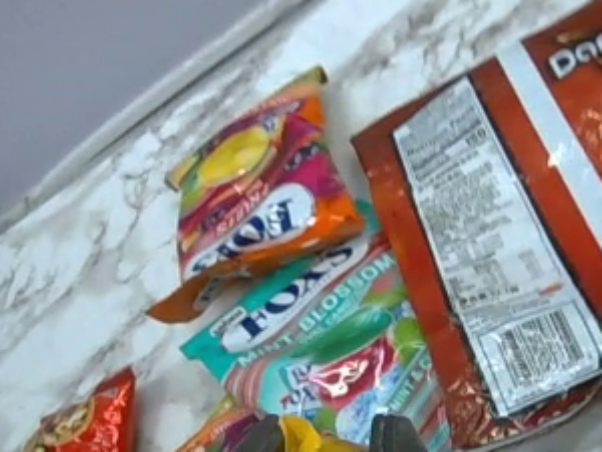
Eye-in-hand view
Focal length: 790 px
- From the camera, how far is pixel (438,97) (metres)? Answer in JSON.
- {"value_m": 0.444}
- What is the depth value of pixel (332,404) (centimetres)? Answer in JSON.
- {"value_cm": 35.8}
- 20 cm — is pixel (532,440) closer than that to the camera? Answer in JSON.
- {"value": false}
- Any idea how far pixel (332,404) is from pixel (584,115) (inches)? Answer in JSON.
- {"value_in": 7.3}
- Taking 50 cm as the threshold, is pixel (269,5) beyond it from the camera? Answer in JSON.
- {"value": true}
